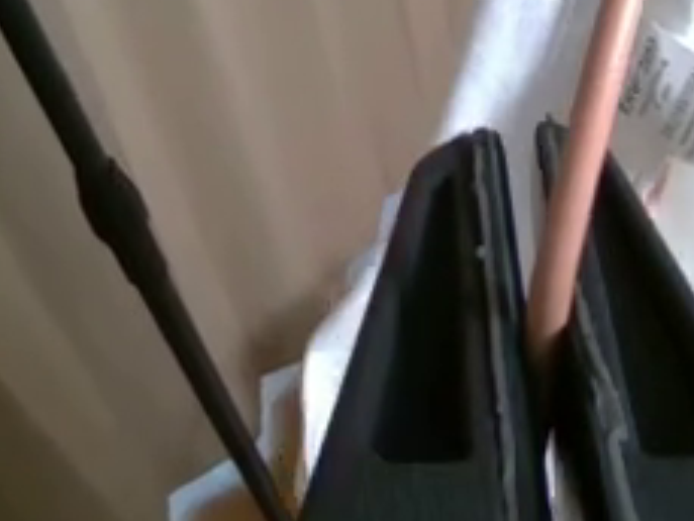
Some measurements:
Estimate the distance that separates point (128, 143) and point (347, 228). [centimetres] 49.4 cm.
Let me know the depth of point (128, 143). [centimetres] 98.8 cm.
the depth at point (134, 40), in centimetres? 94.3 cm.
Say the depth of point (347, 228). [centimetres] 142.7 cm.
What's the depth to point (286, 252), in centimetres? 131.8 cm.
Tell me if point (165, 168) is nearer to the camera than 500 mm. No.
